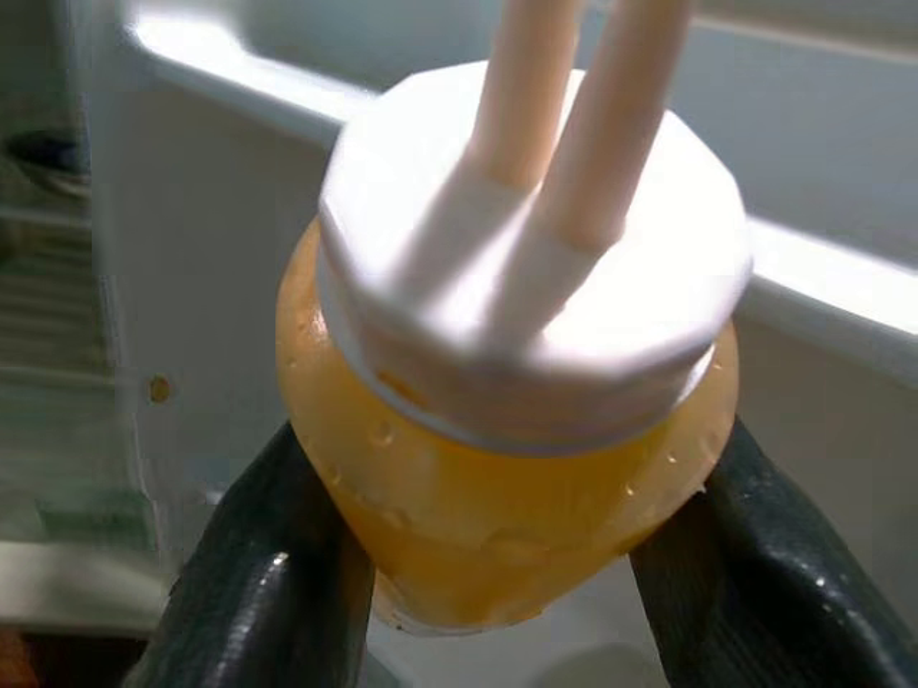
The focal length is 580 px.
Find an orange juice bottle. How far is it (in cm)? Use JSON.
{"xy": [451, 447], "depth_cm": 5.6}
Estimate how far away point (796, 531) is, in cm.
6.0
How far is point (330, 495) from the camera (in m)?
0.062
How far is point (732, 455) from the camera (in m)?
0.066
